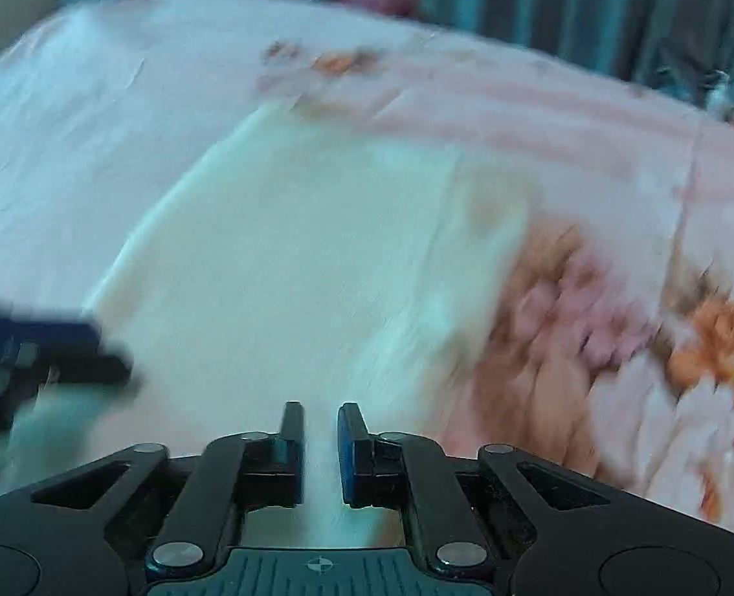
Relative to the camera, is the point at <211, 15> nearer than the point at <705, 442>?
nope
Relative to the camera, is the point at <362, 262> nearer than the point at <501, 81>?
yep
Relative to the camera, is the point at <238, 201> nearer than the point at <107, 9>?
yep
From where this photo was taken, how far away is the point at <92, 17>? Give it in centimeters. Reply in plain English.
Somewhere near 51.4 centimeters.
